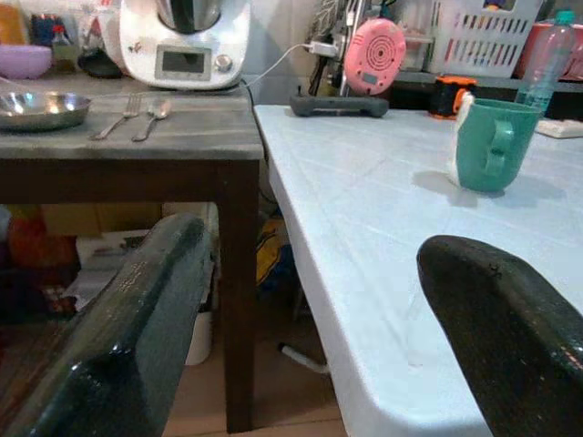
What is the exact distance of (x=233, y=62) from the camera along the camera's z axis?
2.762 feet

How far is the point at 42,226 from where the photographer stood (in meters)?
1.050

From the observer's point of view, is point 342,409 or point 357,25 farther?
point 357,25

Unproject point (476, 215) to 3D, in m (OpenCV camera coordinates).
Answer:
(0.183, -0.002, 0.375)

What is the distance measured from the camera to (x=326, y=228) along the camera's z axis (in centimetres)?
32.6

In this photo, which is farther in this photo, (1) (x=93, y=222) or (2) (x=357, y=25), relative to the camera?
(1) (x=93, y=222)

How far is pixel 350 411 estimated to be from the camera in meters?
0.189

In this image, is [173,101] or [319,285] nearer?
[319,285]

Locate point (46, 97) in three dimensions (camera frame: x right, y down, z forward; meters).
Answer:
(-0.406, -0.195, 0.598)

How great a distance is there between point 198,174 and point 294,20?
78.3 centimetres

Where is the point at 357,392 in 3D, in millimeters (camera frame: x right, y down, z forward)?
(31, 89, 187)

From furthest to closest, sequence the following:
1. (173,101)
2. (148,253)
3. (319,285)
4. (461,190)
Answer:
(173,101)
(461,190)
(319,285)
(148,253)

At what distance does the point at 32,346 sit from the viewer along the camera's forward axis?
1066mm

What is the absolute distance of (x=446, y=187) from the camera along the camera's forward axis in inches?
17.31

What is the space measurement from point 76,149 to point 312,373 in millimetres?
855

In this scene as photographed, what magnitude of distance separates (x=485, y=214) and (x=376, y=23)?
55.2 centimetres

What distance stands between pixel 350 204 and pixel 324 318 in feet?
0.520

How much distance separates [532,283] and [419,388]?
0.138 meters

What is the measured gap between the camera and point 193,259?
87 mm

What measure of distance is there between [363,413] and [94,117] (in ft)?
2.017

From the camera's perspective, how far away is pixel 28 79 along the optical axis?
0.879 meters

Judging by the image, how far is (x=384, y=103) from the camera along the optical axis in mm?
763

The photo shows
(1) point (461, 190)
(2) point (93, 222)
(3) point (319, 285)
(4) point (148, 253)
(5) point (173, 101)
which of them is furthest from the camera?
(2) point (93, 222)
